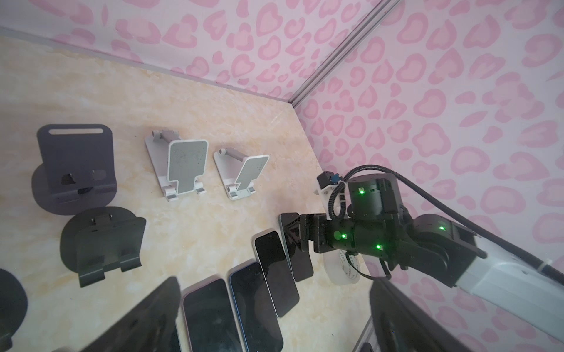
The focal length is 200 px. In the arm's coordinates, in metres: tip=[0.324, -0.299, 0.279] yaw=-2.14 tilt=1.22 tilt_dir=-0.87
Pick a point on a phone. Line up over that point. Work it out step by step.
Phone: at (249, 290)
Where the gripper would land: (147, 315)
Error right in the picture ≈ 0.152 m
Error up in the picture ≈ 0.041 m
Picture right, in the arm's axes = (cos(yaw), sin(yaw)) = (cos(-2.14), sin(-2.14)) = (-0.539, -0.842)
Picture up, in the arm's axes = (-sin(yaw), cos(yaw)) = (0.842, -0.539)
Move = error right × picture right + error up × picture up = 0.152 × (-0.539, -0.842) + 0.041 × (0.842, -0.539) = (-0.047, -0.150) m
New position = tip + move = (0.324, -0.299) + (-0.047, -0.150) = (0.277, -0.449) m
Length of the move = √((-0.047)² + (-0.150)²) = 0.157 m
Lined up before moving (within 0.02 m)? 0.157 ≥ 0.02, so no
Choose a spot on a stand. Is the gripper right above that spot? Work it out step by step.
Stand: at (102, 233)
Where the gripper would land: (147, 315)
Error right in the picture ≈ -0.081 m
Error up in the picture ≈ 0.060 m
Picture right, in the arm's axes = (cos(yaw), sin(yaw)) = (cos(-2.14), sin(-2.14)) = (-0.539, -0.842)
Picture up, in the arm's axes = (-sin(yaw), cos(yaw)) = (0.842, -0.539)
Move = error right × picture right + error up × picture up = -0.081 × (-0.539, -0.842) + 0.060 × (0.842, -0.539) = (0.094, 0.036) m
New position = tip + move = (0.324, -0.299) + (0.094, 0.036) = (0.418, -0.263) m
Length of the move = √(0.094² + 0.036²) = 0.101 m
Lined up (within 0.02 m)? 0.101 ≥ 0.02, so no
